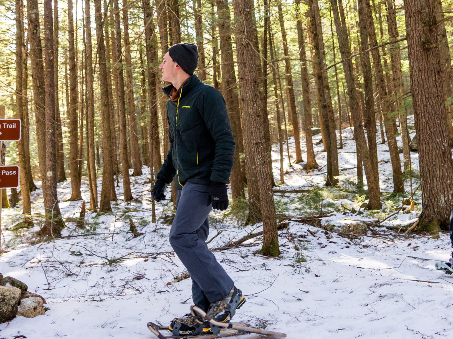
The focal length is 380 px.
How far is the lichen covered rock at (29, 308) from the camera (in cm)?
402.0
